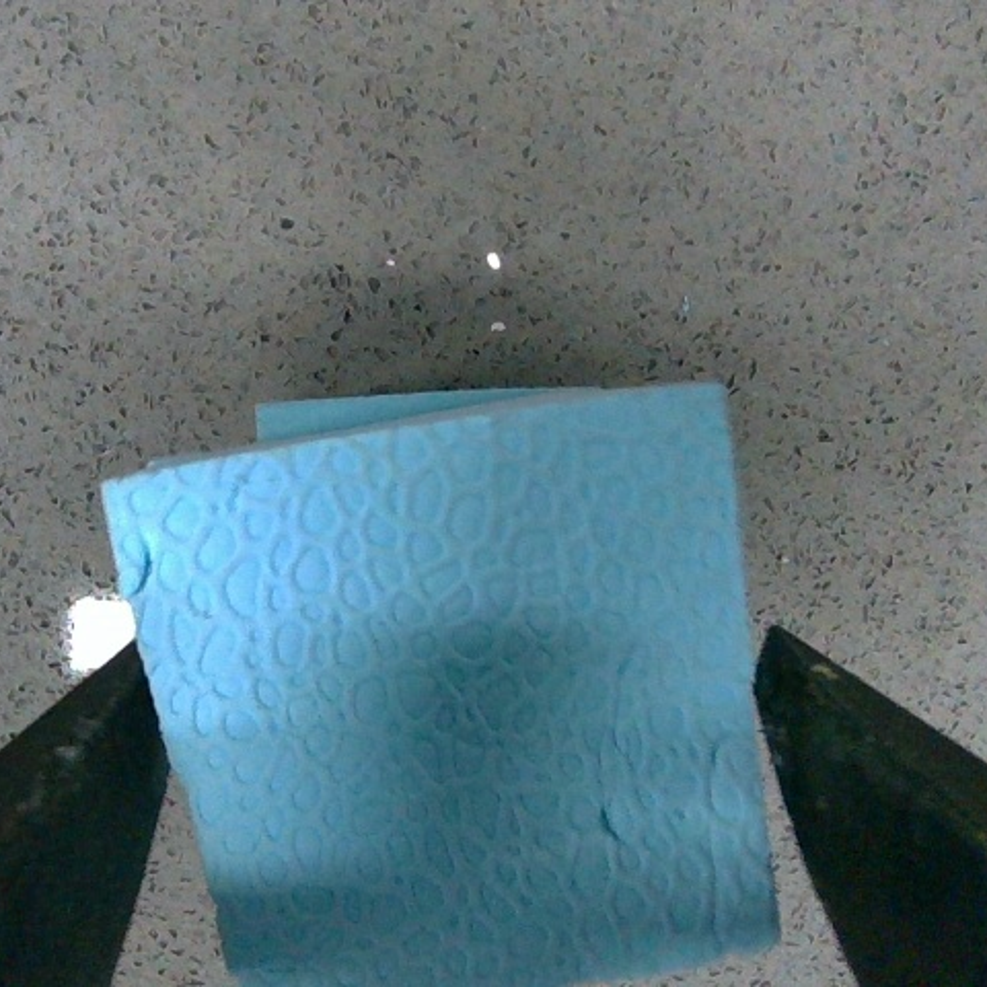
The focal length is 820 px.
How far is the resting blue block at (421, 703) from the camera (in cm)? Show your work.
Real size ≈ 5.7 cm
Endpoints: (165, 733), (751, 666)
Size in pixels = sqrt((751 - 165)^2 + (733 - 666)^2) = 590 px
Distance = focal length * real size / size in pixels = 820 * 5.7 / 590 = 7.9 cm
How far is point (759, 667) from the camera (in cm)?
10.0
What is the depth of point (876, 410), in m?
0.205
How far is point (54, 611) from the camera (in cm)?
19.3
